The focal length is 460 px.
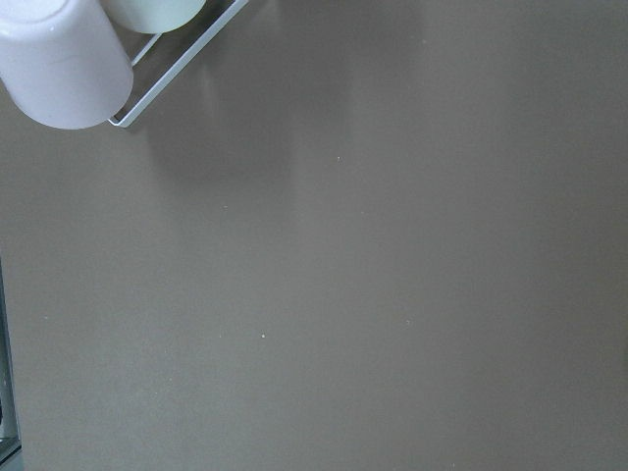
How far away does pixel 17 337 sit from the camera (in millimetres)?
417

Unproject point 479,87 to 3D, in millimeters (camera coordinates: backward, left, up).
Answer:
(-360, -130, 119)

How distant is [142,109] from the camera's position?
37.9 centimetres

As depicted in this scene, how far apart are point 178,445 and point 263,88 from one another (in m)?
0.329

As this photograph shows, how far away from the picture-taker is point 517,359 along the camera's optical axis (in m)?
0.389

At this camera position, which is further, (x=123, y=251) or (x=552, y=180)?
(x=123, y=251)

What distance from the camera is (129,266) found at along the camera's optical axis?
0.400 m

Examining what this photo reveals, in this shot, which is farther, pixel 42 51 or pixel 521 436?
pixel 521 436

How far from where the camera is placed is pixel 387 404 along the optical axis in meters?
0.402

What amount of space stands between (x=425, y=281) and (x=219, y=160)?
0.657 feet

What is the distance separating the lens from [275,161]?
0.379m

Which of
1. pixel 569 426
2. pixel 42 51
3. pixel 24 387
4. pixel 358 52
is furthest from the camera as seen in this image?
pixel 24 387

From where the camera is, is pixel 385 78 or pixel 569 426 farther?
pixel 569 426

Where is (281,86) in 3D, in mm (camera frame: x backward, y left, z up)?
(-370, 27, 123)

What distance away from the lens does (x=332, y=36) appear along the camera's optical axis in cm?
36.2

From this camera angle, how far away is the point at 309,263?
1.276ft

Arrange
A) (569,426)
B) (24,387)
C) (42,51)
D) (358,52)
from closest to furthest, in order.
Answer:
(42,51) → (358,52) → (569,426) → (24,387)

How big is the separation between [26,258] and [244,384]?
0.224m

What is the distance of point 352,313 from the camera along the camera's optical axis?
393 mm

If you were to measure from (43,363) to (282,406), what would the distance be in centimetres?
22.4

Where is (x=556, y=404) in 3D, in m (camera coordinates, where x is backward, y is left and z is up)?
(-0.392, -0.209, -0.144)

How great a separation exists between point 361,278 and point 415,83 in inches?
6.44

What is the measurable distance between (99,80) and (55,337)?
0.839ft
